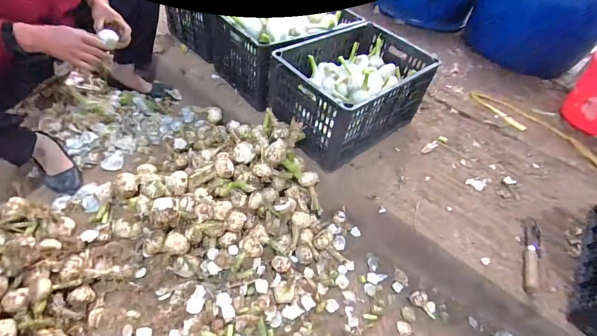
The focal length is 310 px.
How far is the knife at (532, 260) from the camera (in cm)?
78.1
